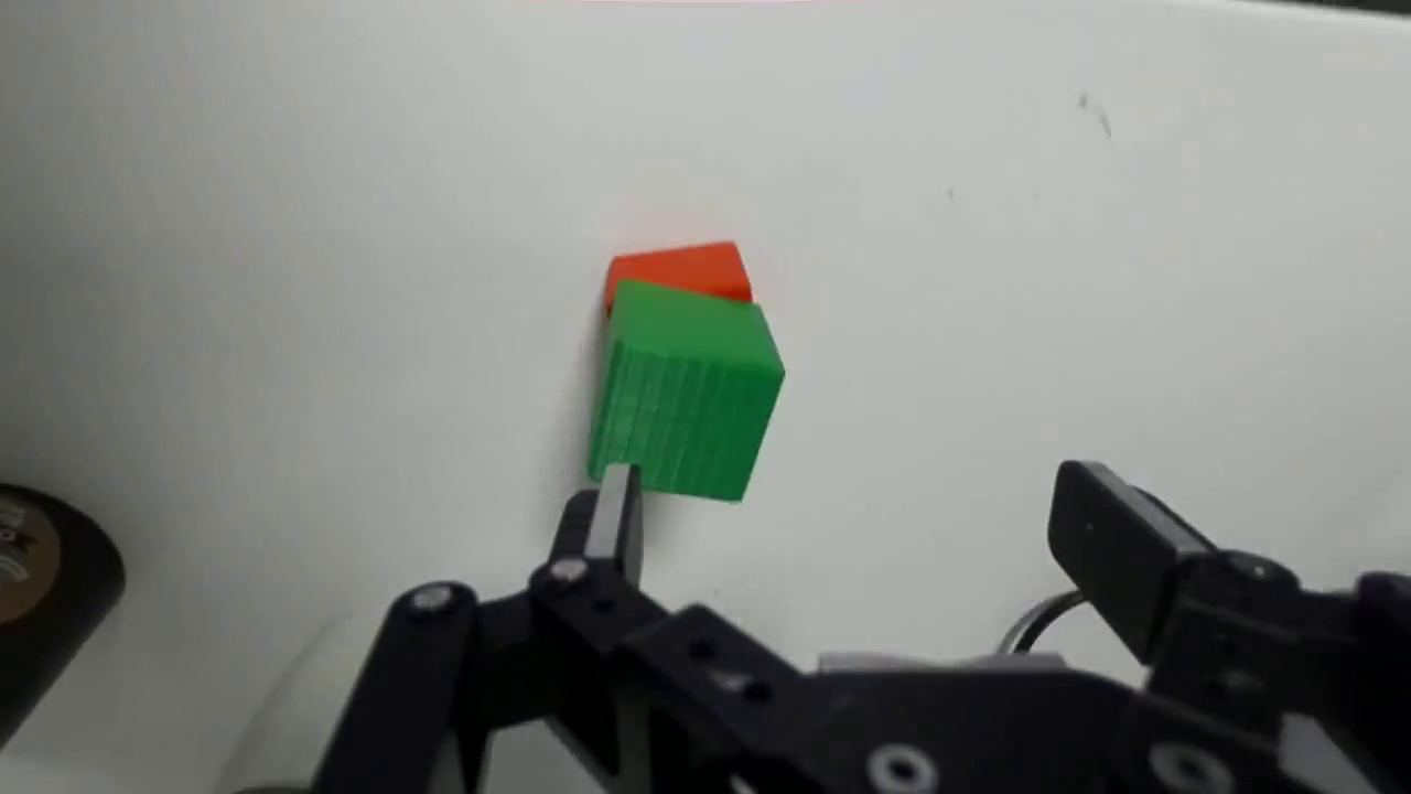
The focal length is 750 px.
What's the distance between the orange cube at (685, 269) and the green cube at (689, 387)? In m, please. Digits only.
0.074
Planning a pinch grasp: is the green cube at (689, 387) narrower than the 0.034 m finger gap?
no
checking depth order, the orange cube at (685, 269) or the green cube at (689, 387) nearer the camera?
green cube
